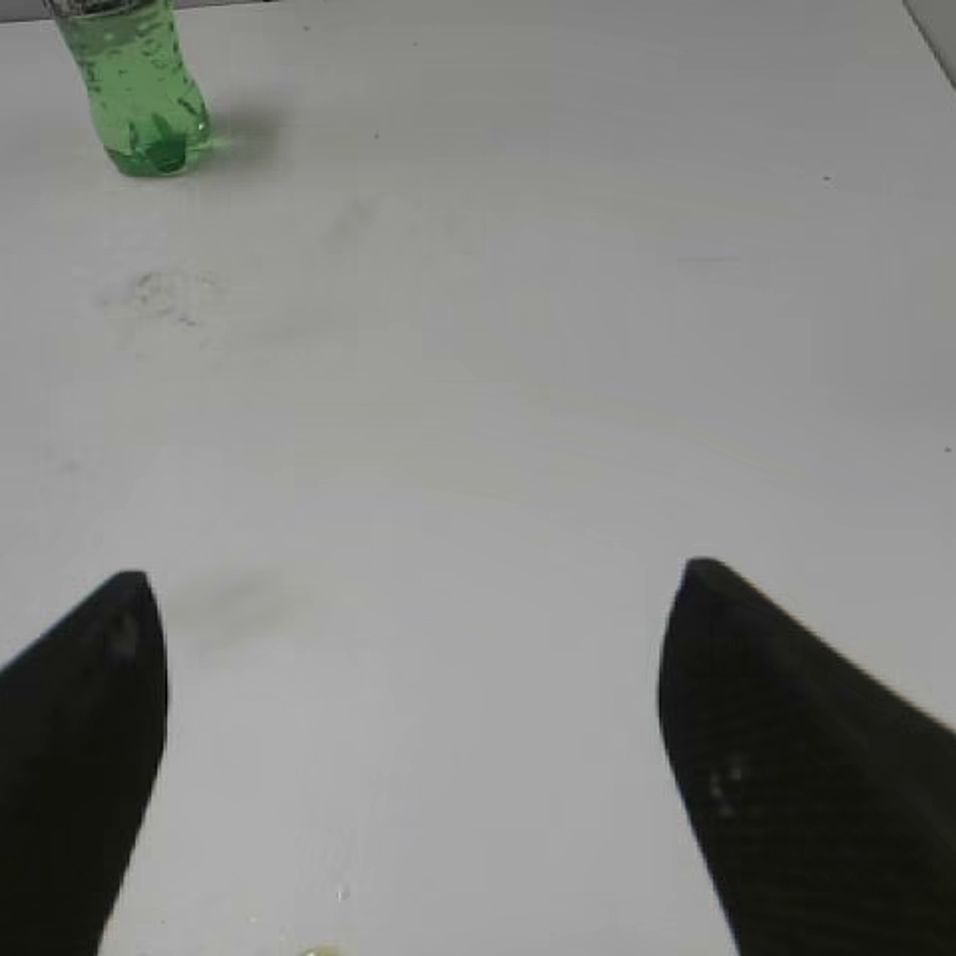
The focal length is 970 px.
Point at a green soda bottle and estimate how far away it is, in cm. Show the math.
Location: (150, 114)
Opposite edges: (88, 95), (184, 64)
Size in the image = sqrt((184 - 88)**2 + (95 - 64)**2) = 101 px
True size ~ 5.1 cm
Distance from the camera = focal length * true size / size in the image = 970 * 5.1 / 101 = 49.0 cm
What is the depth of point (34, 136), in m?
0.563
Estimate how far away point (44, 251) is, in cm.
50.7
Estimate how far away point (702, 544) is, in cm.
38.5
